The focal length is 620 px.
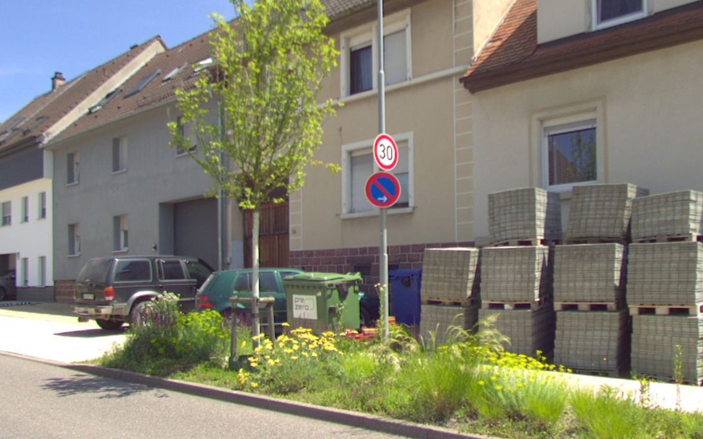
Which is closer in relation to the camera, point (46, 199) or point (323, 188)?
point (323, 188)

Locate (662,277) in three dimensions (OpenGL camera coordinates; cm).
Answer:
(386, -71, -765)

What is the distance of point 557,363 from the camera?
29.2 feet

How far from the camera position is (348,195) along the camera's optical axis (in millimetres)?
15371

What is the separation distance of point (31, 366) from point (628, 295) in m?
9.11

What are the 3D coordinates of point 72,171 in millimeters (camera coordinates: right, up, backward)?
(-11458, 1886, -25533)

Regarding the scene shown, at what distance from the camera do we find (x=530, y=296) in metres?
8.71

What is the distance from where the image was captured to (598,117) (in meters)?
11.4

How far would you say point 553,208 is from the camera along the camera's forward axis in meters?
10.1

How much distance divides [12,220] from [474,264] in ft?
87.4

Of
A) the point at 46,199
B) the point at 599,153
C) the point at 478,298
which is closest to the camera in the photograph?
the point at 478,298

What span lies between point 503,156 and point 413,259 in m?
2.93

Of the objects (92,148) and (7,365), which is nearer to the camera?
(7,365)

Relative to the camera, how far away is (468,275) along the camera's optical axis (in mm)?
9421

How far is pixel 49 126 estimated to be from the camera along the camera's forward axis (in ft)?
87.8

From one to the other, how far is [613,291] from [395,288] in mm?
6454

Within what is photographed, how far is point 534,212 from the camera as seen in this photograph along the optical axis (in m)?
9.49

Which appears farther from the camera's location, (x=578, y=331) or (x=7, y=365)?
(x=7, y=365)

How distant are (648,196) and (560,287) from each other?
78.3 inches

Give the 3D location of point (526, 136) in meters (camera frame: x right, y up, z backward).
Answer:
(3.42, 1.57, -12.22)

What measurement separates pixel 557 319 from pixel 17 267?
2654 cm

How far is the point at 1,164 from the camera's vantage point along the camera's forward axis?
29.2 meters

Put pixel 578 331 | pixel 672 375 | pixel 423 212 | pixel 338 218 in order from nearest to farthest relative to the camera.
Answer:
pixel 672 375 < pixel 578 331 < pixel 423 212 < pixel 338 218
